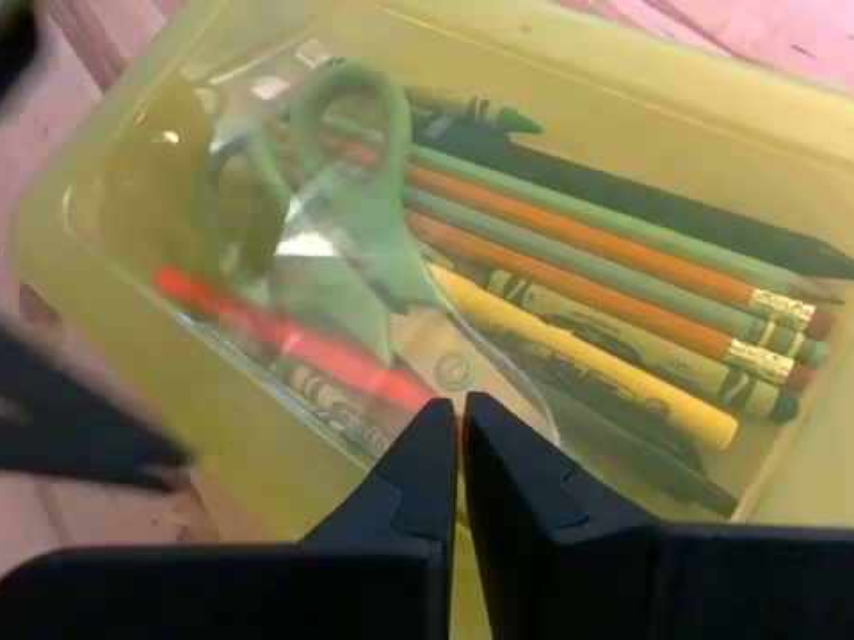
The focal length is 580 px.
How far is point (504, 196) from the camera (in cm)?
17.2
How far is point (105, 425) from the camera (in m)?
0.103
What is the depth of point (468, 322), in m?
0.159
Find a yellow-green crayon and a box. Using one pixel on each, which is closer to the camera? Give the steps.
Yellow-green crayon: pixel (684, 367), depth ~ 14.2 cm
Box: pixel (684, 121), depth ~ 16.4 cm
Comparison: 14.2 < 16.4
Answer: yellow-green crayon
